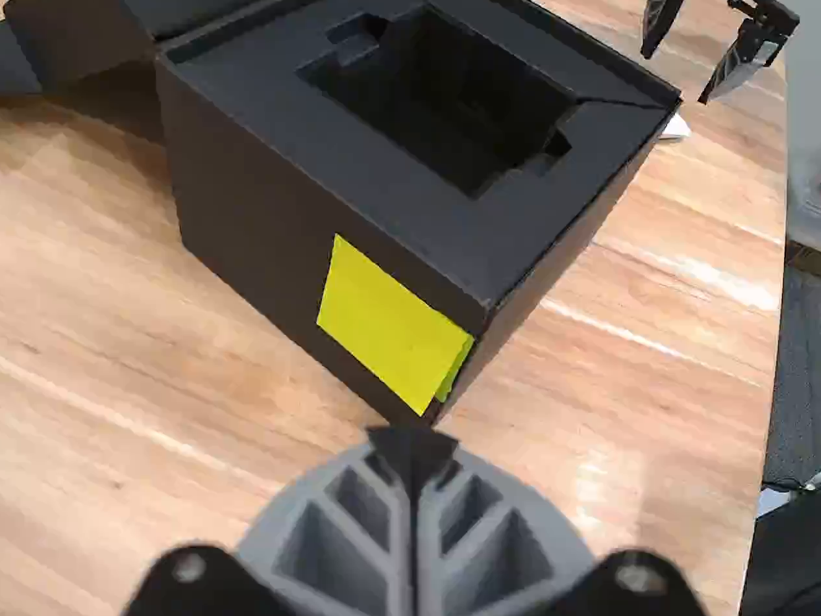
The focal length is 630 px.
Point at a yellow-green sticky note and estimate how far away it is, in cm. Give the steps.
Pixel: (391, 335)
Edge pixels: (325, 284), (452, 381)
Apparent span = √((452 - 325)² + (381 - 284)²) = 160 px
True span ≈ 8.3 cm
Depth = focal length × true span / apparent span = 630 × 8.3 / 160 = 32.7 cm
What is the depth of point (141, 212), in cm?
43.4
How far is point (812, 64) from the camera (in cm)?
142.9
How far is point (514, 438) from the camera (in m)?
0.390
